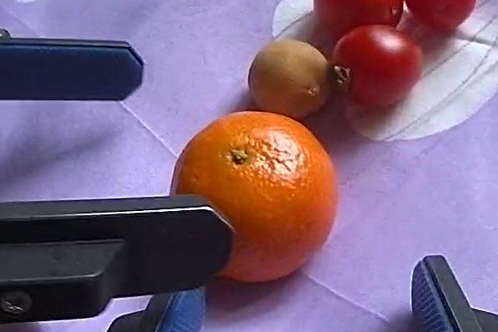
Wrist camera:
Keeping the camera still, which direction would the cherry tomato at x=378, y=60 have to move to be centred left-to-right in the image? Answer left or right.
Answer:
left
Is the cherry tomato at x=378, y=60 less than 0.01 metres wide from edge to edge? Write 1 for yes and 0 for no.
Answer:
0
